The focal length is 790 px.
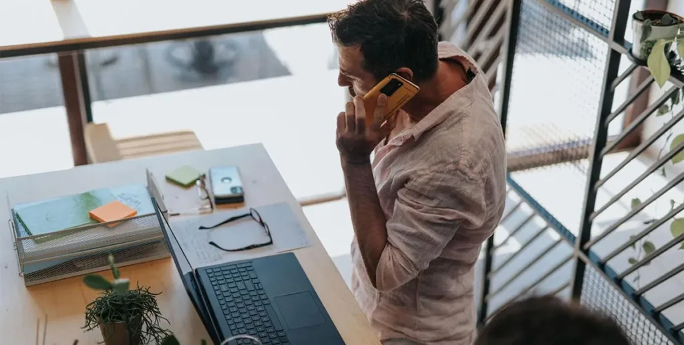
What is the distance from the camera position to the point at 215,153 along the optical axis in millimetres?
2215

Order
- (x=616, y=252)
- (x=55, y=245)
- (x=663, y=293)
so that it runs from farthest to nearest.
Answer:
(x=663, y=293)
(x=616, y=252)
(x=55, y=245)

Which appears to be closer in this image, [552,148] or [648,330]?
[648,330]

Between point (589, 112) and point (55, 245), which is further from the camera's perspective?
point (589, 112)

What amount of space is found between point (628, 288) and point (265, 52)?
189 cm

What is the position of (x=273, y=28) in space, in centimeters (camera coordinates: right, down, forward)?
(-27, -57, 309)

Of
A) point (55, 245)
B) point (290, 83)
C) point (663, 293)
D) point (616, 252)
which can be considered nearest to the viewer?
point (55, 245)

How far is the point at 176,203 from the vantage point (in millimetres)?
1975

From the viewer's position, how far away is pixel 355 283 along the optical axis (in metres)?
1.94

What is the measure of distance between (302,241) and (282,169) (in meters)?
1.70

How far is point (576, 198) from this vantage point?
2.25 metres

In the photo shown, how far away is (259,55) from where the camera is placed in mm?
3371

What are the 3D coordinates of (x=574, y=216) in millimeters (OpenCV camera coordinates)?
(682, 129, 2303)

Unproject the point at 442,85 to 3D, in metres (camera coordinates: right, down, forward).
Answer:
(0.21, -0.18, 1.66)

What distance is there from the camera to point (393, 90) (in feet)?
5.17

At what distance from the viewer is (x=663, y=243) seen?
116 inches

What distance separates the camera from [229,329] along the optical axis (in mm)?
1546

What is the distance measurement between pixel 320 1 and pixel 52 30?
40.8 inches

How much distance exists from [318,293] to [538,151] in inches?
40.9

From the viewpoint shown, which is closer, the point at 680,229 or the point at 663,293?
the point at 680,229

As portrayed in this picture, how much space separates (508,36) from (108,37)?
4.63 feet

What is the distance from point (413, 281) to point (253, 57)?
187 centimetres

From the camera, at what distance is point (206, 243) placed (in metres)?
1.83
